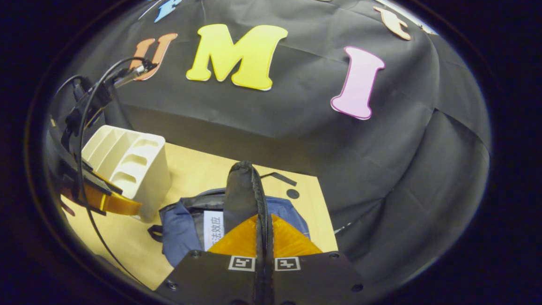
### Which is nearer in depth, the spot at (176, 194) or the spot at (314, 141)?
The spot at (176, 194).

### Find out if the spot at (321, 150) is farther than 50 inches from the camera
Answer yes or no.
No.

### For the log: distance between the spot at (341, 93) and the spot at (283, 92)?
8.1 inches.

### What is the true 3D distance from the spot at (176, 194) to the spot at (294, 99)?
22.0 inches.

### Depth ordering question: the spot at (365, 253) in front of the spot at (341, 93) relative to the camera? Answer yes or no.
No.

### distance from camera to the spot at (283, 92)?
20.1 inches.

